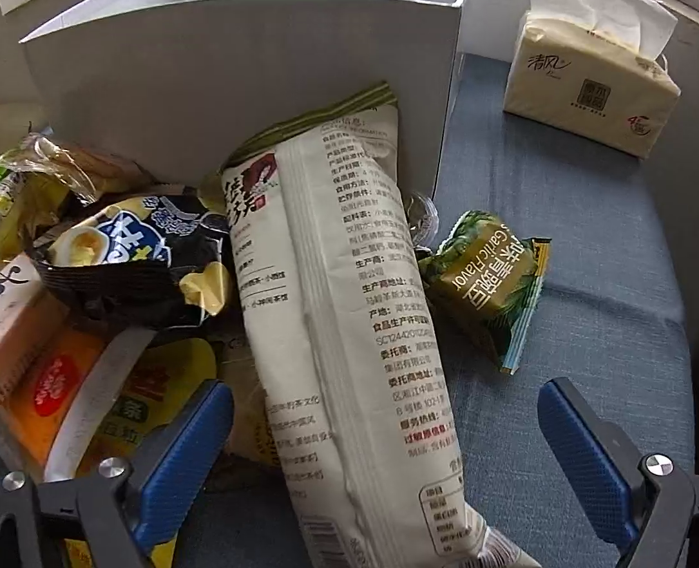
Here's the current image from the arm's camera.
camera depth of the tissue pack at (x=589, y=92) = 9 in.
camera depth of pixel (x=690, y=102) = 11 in.
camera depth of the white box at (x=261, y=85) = 7 in.
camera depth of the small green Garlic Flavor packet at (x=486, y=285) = 6 in.
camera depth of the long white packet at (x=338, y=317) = 4 in.
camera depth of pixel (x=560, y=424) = 4 in.
